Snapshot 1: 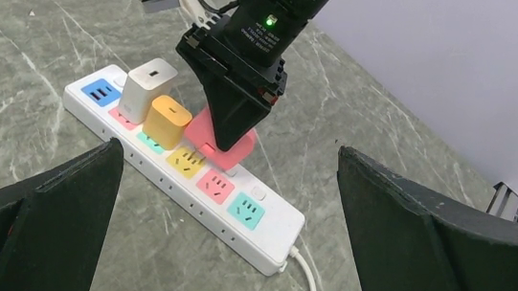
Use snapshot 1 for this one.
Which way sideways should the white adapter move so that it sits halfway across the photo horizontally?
Right.
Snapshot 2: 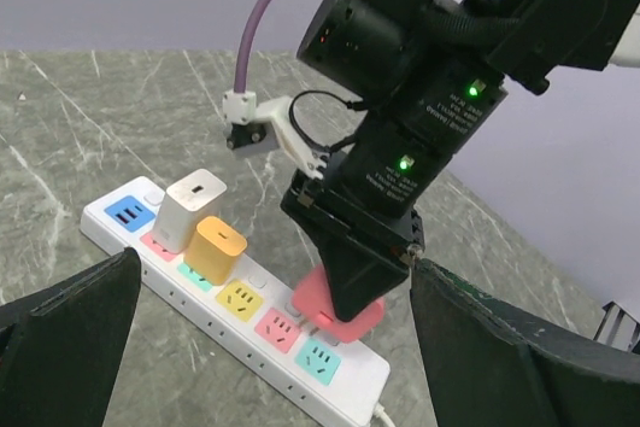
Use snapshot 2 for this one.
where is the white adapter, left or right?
Left.
